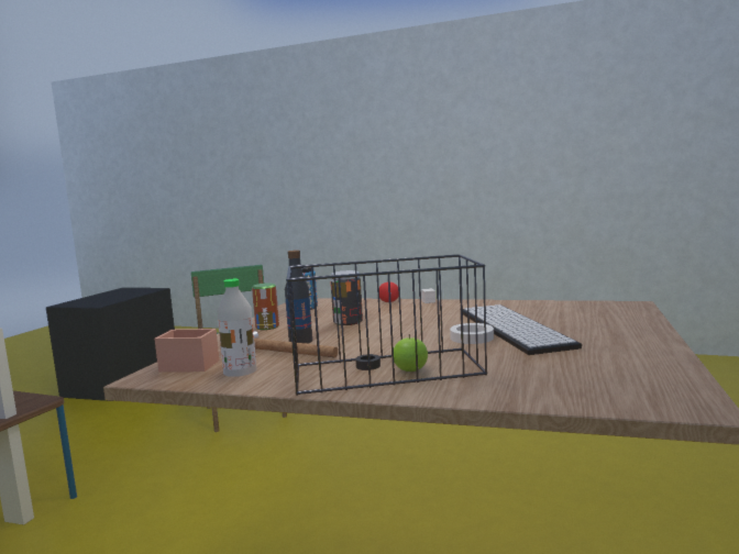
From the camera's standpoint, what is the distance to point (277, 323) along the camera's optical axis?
1.569m

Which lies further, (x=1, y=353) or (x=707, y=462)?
(x=707, y=462)

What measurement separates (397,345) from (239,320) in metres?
0.331

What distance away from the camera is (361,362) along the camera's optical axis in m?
1.161

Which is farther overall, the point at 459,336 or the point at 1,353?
the point at 1,353

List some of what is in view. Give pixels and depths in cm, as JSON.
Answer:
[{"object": "bottle", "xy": [299, 302], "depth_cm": 136.8}, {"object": "jar", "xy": [346, 299], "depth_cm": 153.3}, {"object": "keyboard", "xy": [522, 331], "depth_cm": 131.9}]

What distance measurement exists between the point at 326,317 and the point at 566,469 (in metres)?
1.482

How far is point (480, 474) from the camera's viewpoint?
2467mm

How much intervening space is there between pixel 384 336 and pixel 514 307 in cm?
46.7

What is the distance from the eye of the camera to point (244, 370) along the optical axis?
117.8 cm

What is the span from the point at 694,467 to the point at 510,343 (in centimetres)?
171.9

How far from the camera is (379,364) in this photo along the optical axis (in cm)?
117.7

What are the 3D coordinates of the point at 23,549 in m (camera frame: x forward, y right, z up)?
(2.180, -1.311, -1.036)

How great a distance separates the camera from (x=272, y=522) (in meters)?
2.224

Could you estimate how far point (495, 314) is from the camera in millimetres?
1500

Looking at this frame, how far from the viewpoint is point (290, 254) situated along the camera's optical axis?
1364mm

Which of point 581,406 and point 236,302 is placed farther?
point 236,302

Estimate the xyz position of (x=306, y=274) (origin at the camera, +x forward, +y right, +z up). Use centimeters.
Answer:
(175.1, -19.7, 0.7)
